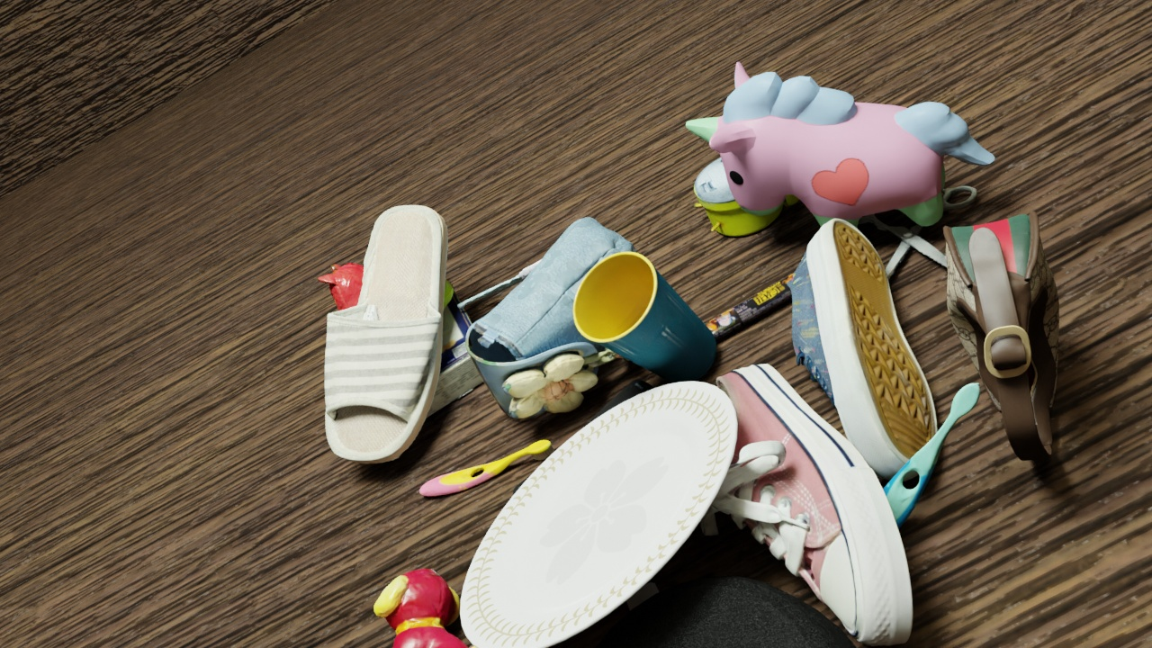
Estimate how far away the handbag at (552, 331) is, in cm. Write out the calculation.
Edges: (484, 382), (632, 244)
Physical size parallel to the image plane ≈ 18.4 cm
Apparent size = sqrt((632 - 484)^2 + (382 - 244)^2) = 202 px
Focal length ≈ 830 px
Distance = focal length * physical size / apparent size = 830 * 18.4 / 202 = 75.6 cm
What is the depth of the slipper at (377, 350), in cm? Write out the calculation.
Edges: (392, 207), (379, 463)
Physical size parallel to the image plane ≈ 25.3 cm
Apparent size = sqrt((392 - 379)^2 + (463 - 207)^2) = 256 px
Distance = focal length * physical size / apparent size = 830 * 25.3 / 256 = 82.0 cm
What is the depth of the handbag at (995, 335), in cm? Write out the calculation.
Edges: (990, 222), (1030, 461)
Physical size parallel to the image plane ≈ 14.9 cm
Apparent size = sqrt((1030 - 990)^2 + (461 - 222)^2) = 242 px
Distance = focal length * physical size / apparent size = 830 * 14.9 / 242 = 51.1 cm
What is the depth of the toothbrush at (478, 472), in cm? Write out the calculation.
Edges: (420, 493), (550, 446)
Physical size parallel to the image plane ≈ 12.4 cm
Apparent size = sqrt((550 - 420)^2 + (493 - 446)^2) = 138 px
Distance = focal length * physical size / apparent size = 830 * 12.4 / 138 = 74.6 cm
